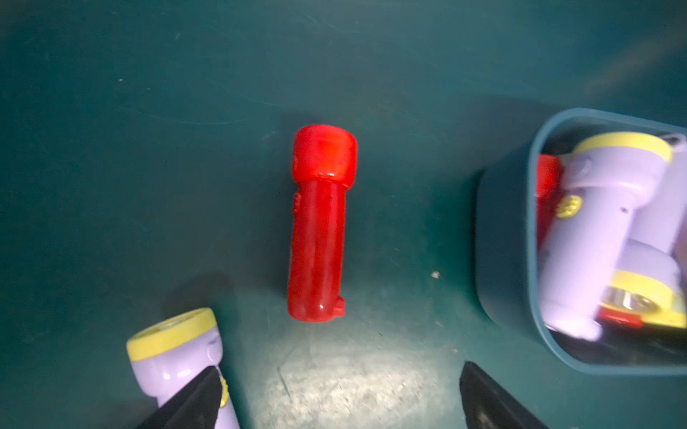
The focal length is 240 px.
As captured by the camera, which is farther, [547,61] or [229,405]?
[547,61]

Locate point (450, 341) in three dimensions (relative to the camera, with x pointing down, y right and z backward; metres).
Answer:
(0.094, 0.093, -0.202)

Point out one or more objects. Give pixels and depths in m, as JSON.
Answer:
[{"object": "loose red flashlight", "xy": [319, 223], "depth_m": 0.154}, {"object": "lilac flashlight", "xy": [175, 356], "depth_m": 0.131}]

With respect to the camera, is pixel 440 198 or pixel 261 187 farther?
pixel 440 198

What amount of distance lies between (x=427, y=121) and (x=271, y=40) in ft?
0.478

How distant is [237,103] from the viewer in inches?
7.36

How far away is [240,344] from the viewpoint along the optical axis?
0.573 ft

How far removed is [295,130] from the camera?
0.633 feet

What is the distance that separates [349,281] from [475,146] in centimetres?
16.3

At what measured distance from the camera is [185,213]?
0.175 meters

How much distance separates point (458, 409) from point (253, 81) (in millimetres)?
302

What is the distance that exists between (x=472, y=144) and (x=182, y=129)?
0.243 metres

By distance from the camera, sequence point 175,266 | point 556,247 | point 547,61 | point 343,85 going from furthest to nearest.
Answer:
1. point 547,61
2. point 343,85
3. point 175,266
4. point 556,247

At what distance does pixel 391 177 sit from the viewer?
0.669 ft

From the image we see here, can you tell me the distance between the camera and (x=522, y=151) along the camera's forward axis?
0.158 m

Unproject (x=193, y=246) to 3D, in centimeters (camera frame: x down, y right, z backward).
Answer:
(1.6, -10.7, -17.4)

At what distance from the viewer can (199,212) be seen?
0.580 ft

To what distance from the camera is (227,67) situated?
188 millimetres
